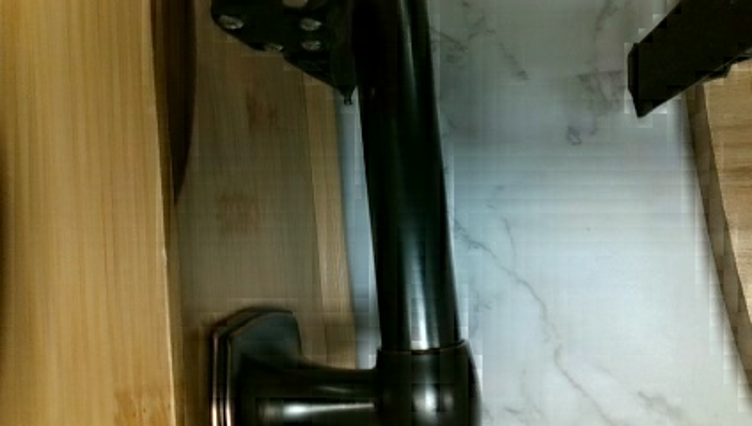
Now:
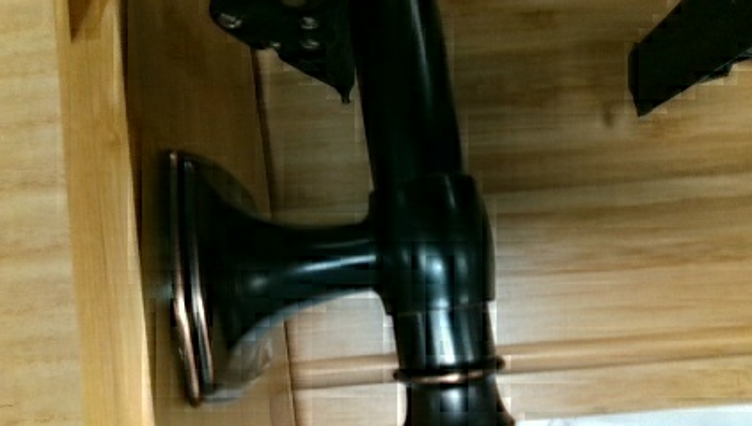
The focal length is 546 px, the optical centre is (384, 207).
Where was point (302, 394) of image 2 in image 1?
out of view
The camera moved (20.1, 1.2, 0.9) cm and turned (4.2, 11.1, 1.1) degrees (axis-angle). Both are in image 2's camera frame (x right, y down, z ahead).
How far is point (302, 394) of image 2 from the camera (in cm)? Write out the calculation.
In image 1: out of view, so can't triangulate
Depth ≈ 19.2 cm
